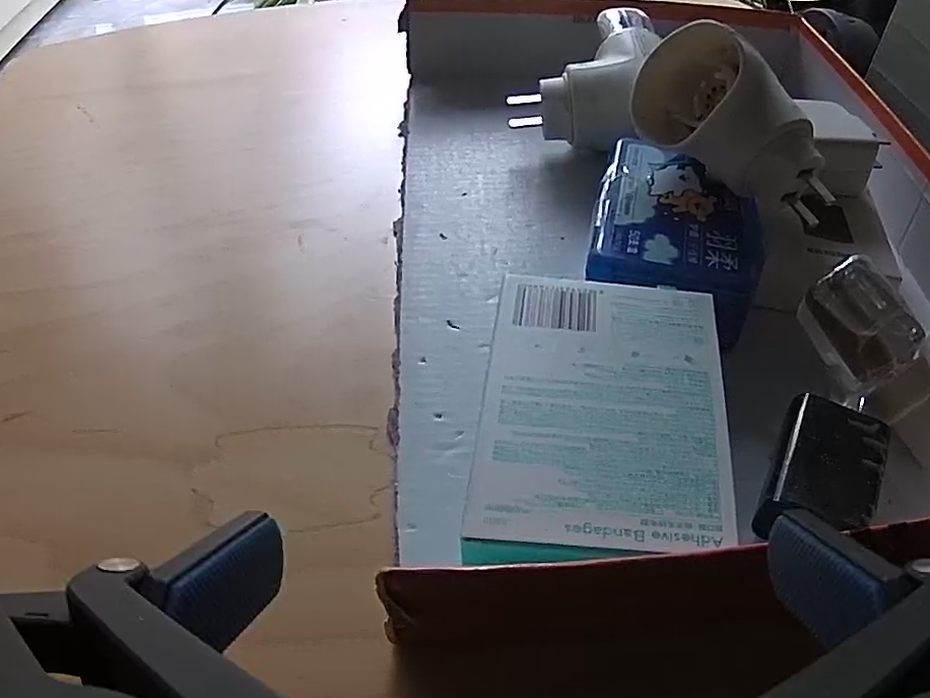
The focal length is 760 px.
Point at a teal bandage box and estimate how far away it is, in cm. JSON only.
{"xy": [602, 415], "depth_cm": 19.9}
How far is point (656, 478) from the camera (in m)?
0.186
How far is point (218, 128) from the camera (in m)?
0.361
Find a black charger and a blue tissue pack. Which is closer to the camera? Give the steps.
Black charger: at (824, 464), depth ≈ 20.3 cm
Blue tissue pack: at (679, 231), depth ≈ 25.4 cm
Comparison: 20.3 < 25.4
Closer: black charger
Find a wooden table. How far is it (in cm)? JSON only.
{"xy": [105, 282], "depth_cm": 27.5}
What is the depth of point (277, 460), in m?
0.222
